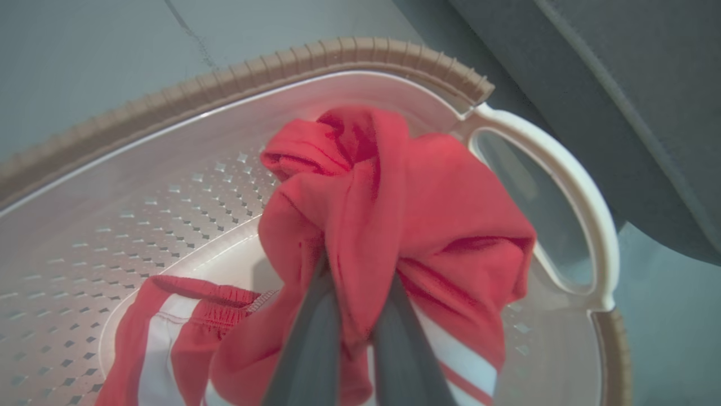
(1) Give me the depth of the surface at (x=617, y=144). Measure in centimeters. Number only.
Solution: 21.3
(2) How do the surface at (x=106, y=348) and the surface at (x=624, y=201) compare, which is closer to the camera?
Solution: surface at (x=106, y=348)
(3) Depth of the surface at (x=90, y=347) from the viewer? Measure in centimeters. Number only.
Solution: 18.9
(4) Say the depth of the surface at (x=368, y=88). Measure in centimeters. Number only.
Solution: 13.4
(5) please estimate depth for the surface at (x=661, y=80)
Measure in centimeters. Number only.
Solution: 16.9
